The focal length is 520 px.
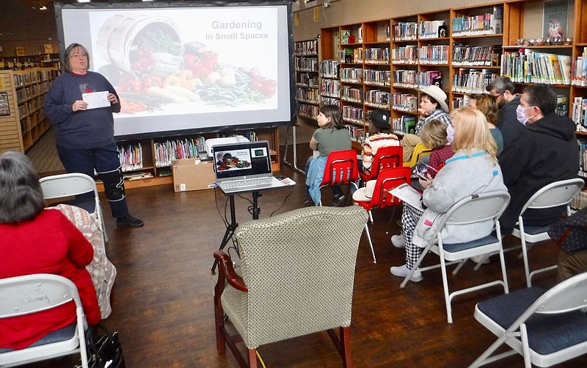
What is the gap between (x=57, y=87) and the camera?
472 cm

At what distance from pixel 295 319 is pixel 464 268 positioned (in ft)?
6.59

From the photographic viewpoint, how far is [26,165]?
7.36 ft

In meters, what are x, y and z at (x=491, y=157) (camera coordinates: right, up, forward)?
(1.19, 0.16, 3.11)

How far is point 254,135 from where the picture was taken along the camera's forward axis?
7234 mm

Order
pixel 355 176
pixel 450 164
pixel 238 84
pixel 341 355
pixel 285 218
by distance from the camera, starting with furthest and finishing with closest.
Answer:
pixel 238 84
pixel 355 176
pixel 450 164
pixel 341 355
pixel 285 218

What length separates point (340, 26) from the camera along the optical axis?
9383 millimetres

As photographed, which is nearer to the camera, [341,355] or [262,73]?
[341,355]

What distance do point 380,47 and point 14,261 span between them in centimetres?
748

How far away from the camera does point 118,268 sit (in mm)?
4137

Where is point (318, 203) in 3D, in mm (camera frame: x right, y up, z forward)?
(224, -181, 4727)

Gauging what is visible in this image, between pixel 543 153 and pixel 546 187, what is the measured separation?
357 mm

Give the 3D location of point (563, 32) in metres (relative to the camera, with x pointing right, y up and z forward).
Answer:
(2.71, 1.51, 5.19)

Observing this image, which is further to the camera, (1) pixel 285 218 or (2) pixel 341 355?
(2) pixel 341 355

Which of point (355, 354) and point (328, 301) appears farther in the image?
point (355, 354)

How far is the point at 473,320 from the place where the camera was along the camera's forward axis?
3.12 meters

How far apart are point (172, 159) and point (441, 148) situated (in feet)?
13.2

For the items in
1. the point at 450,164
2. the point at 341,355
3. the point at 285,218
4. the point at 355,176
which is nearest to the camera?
the point at 285,218

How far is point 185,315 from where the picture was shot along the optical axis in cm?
333

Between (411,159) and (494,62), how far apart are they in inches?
74.3

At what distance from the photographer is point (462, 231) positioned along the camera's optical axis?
3.12 meters

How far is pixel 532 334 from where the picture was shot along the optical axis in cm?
206

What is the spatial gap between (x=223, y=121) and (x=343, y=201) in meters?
2.23
